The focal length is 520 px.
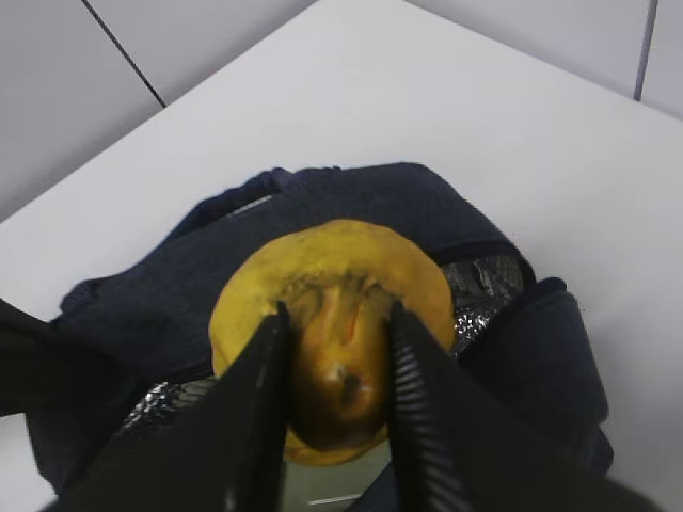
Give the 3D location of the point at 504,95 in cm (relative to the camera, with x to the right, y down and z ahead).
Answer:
(15.4, -13.5, 50.4)

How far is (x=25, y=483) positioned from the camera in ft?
1.330

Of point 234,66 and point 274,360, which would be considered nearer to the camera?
point 274,360

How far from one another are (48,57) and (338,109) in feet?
1.100

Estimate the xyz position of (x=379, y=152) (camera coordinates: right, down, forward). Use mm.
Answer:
(35, -83, 511)

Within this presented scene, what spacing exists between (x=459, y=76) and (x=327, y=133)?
5.85 inches

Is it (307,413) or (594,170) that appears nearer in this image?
(307,413)

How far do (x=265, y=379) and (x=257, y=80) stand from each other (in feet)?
2.030

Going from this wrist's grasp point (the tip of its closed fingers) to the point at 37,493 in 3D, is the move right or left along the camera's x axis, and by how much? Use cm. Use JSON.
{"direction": "left", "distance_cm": 23.0}

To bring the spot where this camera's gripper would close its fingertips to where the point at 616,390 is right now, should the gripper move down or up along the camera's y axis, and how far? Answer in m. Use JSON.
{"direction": "down", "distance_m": 0.068}

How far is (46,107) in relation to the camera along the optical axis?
0.627m

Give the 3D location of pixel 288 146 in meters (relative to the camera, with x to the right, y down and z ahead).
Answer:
(-0.059, -0.096, 0.561)

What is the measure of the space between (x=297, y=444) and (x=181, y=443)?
41mm

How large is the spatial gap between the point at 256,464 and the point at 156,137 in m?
0.642

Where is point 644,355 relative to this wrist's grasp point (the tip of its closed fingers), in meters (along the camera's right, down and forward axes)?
(0.186, 0.048, 0.204)

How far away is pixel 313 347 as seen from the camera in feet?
0.336

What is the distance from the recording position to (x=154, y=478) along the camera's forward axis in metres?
0.062

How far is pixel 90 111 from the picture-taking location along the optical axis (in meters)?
0.657

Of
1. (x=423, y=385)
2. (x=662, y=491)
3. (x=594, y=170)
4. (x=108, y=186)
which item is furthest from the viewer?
(x=108, y=186)

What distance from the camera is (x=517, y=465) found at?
6.5 centimetres

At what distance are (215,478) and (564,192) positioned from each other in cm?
40.7

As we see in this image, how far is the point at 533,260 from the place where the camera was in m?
0.389

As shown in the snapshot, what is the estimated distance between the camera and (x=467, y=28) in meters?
0.585

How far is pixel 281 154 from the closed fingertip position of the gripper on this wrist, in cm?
45.5

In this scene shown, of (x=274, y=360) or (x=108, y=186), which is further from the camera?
(x=108, y=186)

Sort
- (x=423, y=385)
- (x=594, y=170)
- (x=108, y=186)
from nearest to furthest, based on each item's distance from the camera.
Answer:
1. (x=423, y=385)
2. (x=594, y=170)
3. (x=108, y=186)

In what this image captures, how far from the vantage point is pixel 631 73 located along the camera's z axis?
16.89 inches
